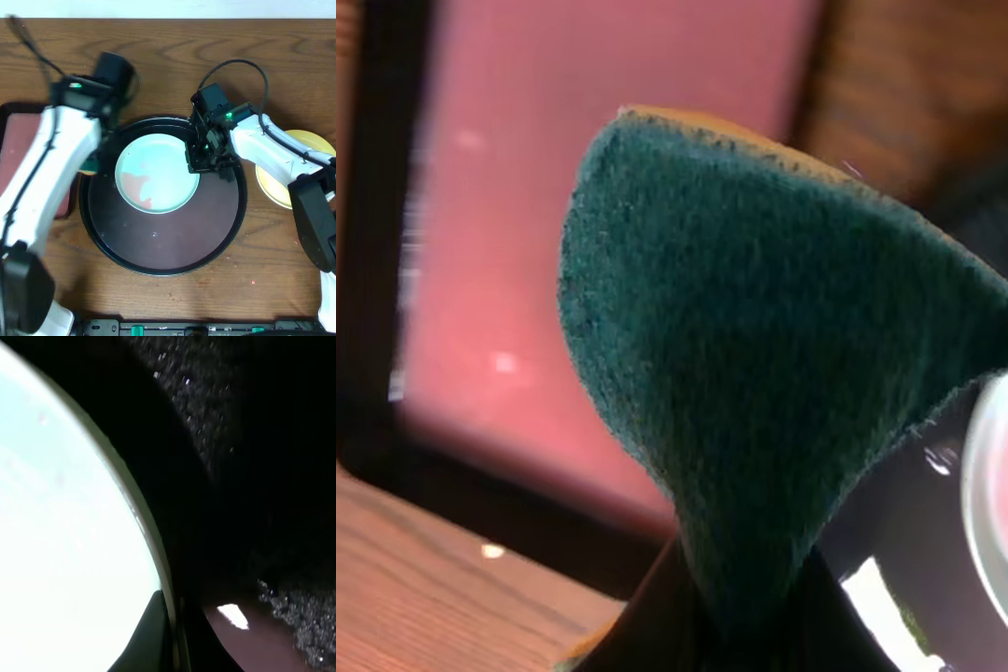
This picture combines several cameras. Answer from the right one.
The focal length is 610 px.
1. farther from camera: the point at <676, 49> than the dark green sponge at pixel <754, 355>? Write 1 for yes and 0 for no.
1
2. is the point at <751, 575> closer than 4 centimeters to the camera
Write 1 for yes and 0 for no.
0
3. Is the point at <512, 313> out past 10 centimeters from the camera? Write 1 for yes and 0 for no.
1
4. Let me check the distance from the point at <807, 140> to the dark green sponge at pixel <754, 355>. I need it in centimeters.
18.2 centimeters
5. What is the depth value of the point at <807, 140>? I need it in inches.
9.0 inches
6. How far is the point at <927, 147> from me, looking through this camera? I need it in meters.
0.212 meters
